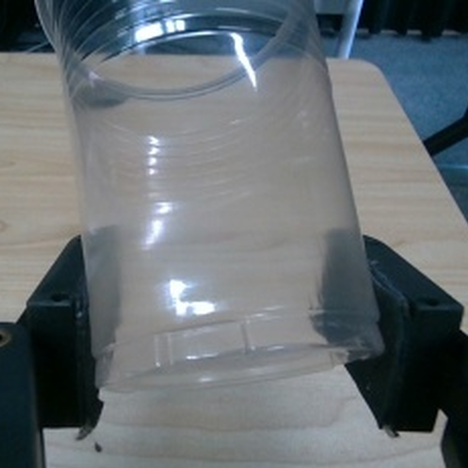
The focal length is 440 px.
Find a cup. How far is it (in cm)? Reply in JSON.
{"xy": [229, 284], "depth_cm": 6.9}
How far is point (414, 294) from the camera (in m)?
0.074
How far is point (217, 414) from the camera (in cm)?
18.2
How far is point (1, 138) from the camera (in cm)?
33.3
